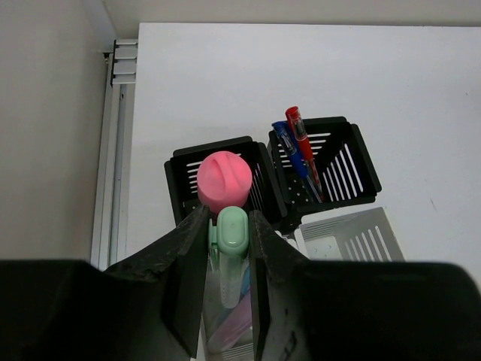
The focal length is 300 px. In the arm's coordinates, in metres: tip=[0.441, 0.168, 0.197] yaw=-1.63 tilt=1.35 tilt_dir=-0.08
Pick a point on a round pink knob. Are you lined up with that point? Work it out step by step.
Round pink knob: at (224, 180)
Where the gripper would land, going straight down: (228, 216)
Error right in the image ≈ -0.003 m
Error up in the image ≈ 0.043 m
Image right, in the arm's axes = (cos(yaw), sin(yaw)) = (cos(-1.63), sin(-1.63)) = (-0.059, -0.998)
Image up, in the arm's axes = (-sin(yaw), cos(yaw)) = (0.998, -0.059)
Move = error right × image right + error up × image up = -0.003 × (-0.059, -0.998) + 0.043 × (0.998, -0.059) = (0.043, 0.000) m
Target = tip + move = (0.441, 0.168) + (0.043, 0.000) = (0.484, 0.168) m
Length of the move = √(0.043² + 0.000²) = 0.043 m
Lined up (within 0.02 m)? 0.043 ≥ 0.02, so no
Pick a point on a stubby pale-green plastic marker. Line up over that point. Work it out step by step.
Stubby pale-green plastic marker: at (231, 239)
Where the gripper would land, going straight down: (228, 216)
Error right in the image ≈ 0.001 m
Error up in the image ≈ -0.018 m
Image right, in the arm's axes = (cos(yaw), sin(yaw)) = (cos(-1.63), sin(-1.63)) = (-0.059, -0.998)
Image up, in the arm's axes = (-sin(yaw), cos(yaw)) = (0.998, -0.059)
Move = error right × image right + error up × image up = 0.001 × (-0.059, -0.998) + (-0.018) × (0.998, -0.059) = (-0.018, 0.000) m
Target = tip + move = (0.441, 0.168) + (-0.018, 0.000) = (0.423, 0.168) m
Length of the move = √((-0.018)² + 0.000²) = 0.018 m
Already lined up (within 0.02 m)? 0.018 < 0.02, so yes
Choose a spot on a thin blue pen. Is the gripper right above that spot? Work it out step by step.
Thin blue pen: at (291, 154)
Where the gripper would land, going straight down: (228, 216)
Error right in the image ≈ 0.059 m
Error up in the image ≈ 0.093 m
Image right, in the arm's axes = (cos(yaw), sin(yaw)) = (cos(-1.63), sin(-1.63)) = (-0.059, -0.998)
Image up, in the arm's axes = (-sin(yaw), cos(yaw)) = (0.998, -0.059)
Move = error right × image right + error up × image up = 0.059 × (-0.059, -0.998) + 0.093 × (0.998, -0.059) = (0.089, -0.064) m
Target = tip + move = (0.441, 0.168) + (0.089, -0.064) = (0.530, 0.104) m
Length of the move = √(0.089² + (-0.064)²) = 0.110 m
Lined up (within 0.02 m)? 0.110 ≥ 0.02, so no
